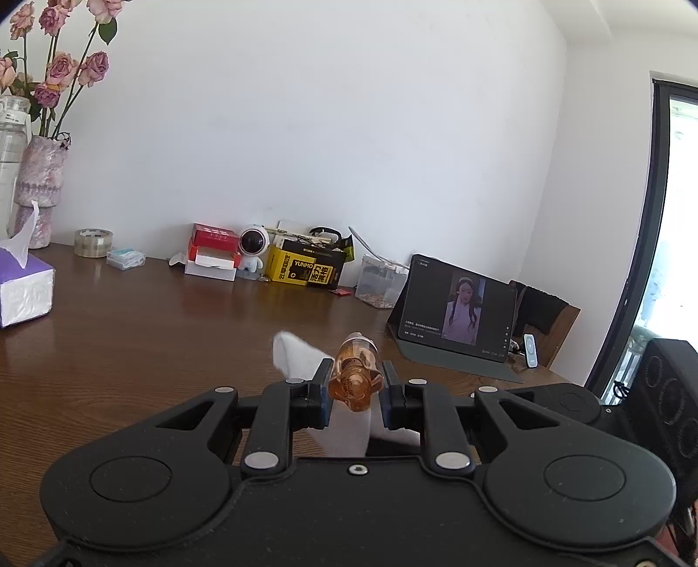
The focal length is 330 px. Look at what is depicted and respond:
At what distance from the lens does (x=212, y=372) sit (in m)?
0.347

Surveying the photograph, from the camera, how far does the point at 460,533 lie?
3.8 cm

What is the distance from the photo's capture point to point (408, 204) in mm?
1048

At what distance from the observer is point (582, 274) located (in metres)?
1.272

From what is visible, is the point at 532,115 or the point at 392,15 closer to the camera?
the point at 392,15

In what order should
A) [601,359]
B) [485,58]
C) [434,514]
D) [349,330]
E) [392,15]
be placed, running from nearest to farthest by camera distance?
[434,514] < [349,330] < [392,15] < [485,58] < [601,359]

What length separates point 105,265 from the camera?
1.696ft

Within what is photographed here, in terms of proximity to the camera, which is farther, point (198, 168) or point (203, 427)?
point (198, 168)

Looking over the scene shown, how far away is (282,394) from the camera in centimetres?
9.8

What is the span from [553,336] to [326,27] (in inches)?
56.64

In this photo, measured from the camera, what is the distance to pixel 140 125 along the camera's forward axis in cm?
55.4

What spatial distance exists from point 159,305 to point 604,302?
160.5cm

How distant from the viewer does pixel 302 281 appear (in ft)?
2.805

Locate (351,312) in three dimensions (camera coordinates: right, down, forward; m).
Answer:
(-0.014, 0.057, 0.760)

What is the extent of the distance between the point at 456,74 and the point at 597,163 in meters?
0.872

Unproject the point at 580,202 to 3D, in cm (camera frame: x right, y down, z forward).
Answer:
(109.3, -42.2, 129.1)

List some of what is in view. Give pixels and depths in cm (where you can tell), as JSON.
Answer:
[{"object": "tape roll", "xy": [92, 241], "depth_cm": 51.1}, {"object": "propped tablet", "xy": [458, 313], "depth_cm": 70.6}, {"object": "small amber bottle", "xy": [354, 385], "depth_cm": 12.1}, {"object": "purple tissue box", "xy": [23, 283]}, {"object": "brown wooden table", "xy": [152, 332], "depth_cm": 37.3}]

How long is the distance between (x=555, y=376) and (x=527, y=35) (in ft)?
5.066
